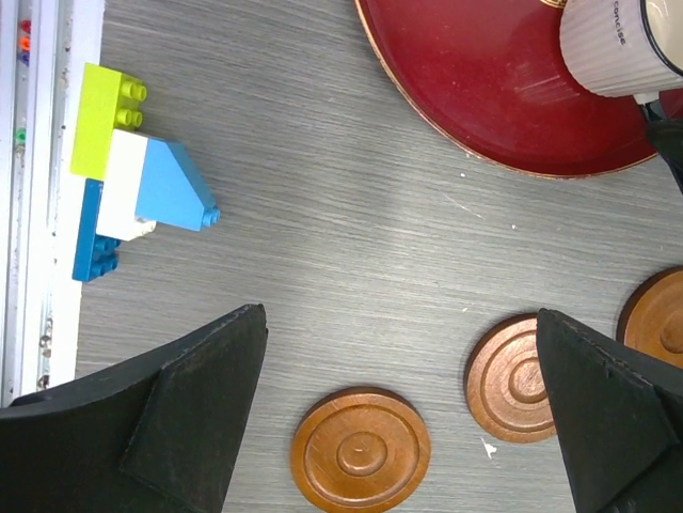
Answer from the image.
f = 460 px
fingertip advance needed to reach the white cup: 6.1 inches.
TCP to the red tray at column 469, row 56 along tool axis: 8.9 inches.
lateral correction for the red tray: Right by 1.8 inches.
the white cup offset left or right of the fingertips: Right by 5.0 inches.
